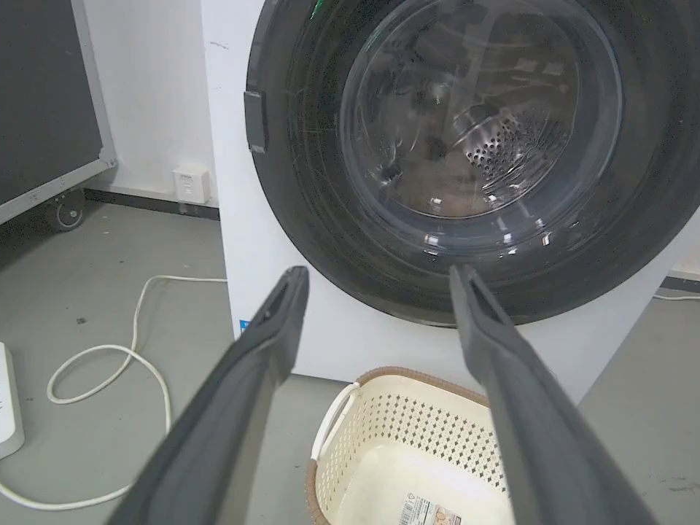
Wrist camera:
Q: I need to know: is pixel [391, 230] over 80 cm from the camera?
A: No
